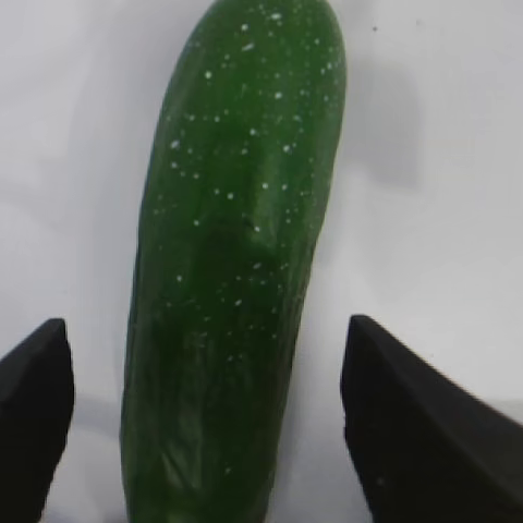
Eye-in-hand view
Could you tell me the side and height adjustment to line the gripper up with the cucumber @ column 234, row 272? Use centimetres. In the plane normal to the approach direction, the tool must move to align with the cucumber @ column 234, row 272 by 0.7 cm right and 1.7 cm up.
